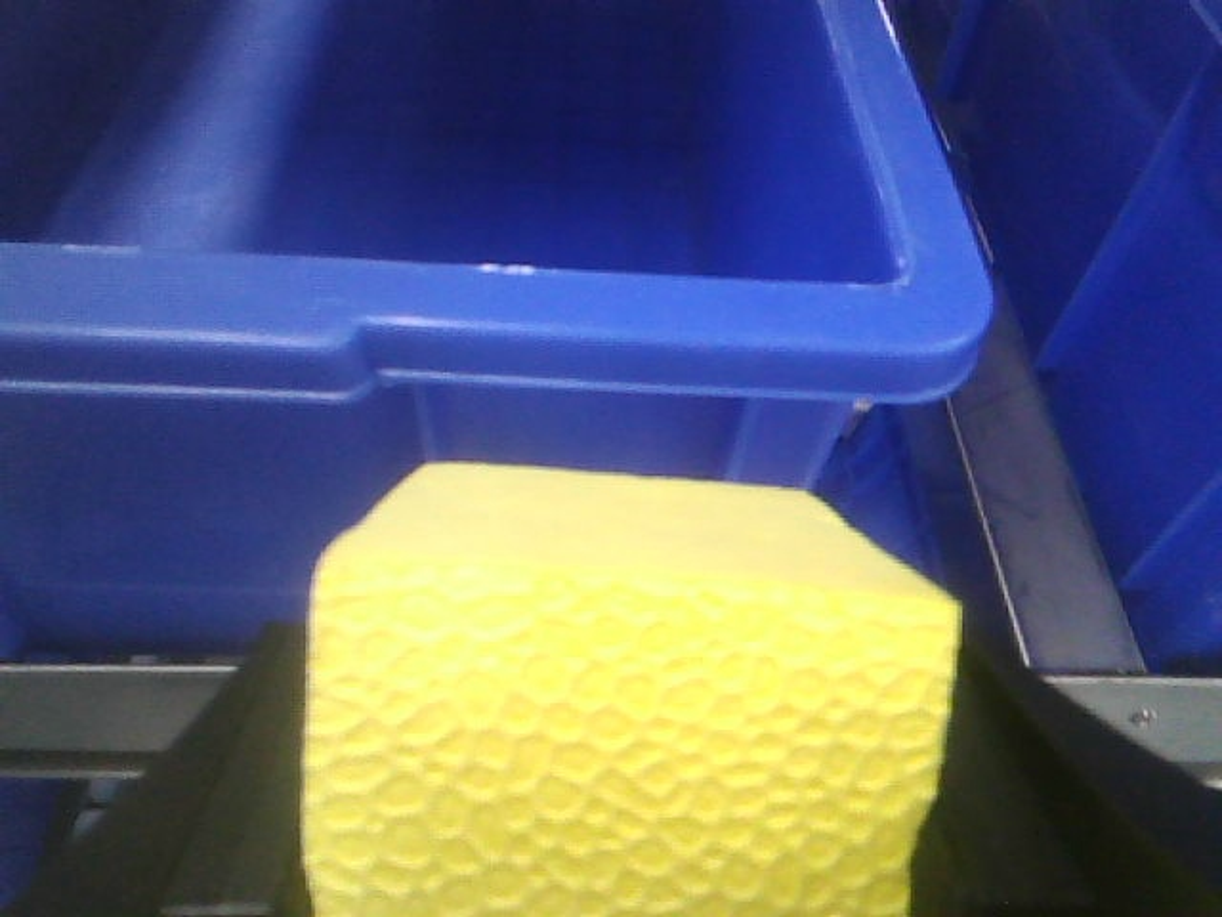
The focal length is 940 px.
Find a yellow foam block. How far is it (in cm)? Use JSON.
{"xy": [604, 692], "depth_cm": 7.8}
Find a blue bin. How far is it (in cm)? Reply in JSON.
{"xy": [451, 191], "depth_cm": 48.2}
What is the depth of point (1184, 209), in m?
0.292
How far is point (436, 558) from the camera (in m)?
0.077
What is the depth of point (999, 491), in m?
0.350
